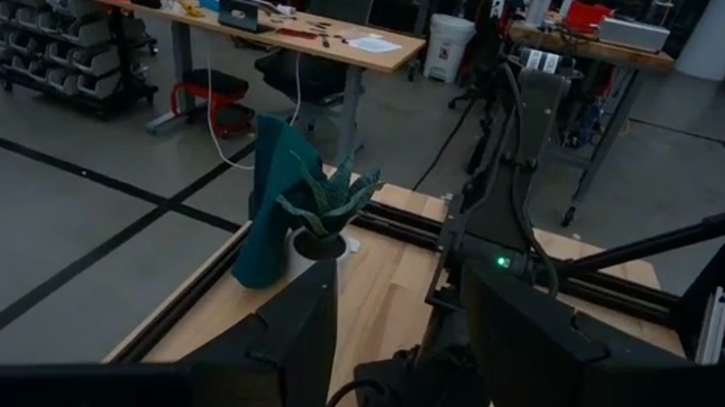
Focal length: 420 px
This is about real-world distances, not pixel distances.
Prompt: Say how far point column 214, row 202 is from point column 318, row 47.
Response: around 1.06 m

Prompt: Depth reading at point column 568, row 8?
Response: around 2.37 m

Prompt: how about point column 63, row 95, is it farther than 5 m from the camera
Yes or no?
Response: no

